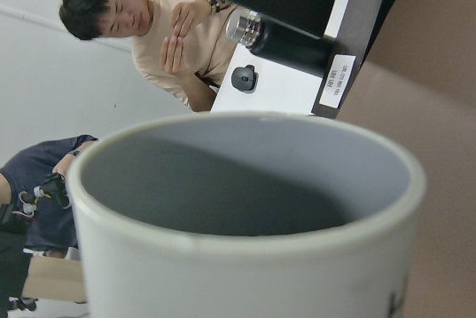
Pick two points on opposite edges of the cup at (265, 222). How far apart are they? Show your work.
Real size: about 7.7 cm
Endpoints: (76, 222), (415, 222)
Size in the image = 415 - 76 = 339 px
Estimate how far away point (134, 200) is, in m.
0.128
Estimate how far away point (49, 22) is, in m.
2.195
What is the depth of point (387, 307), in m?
0.086
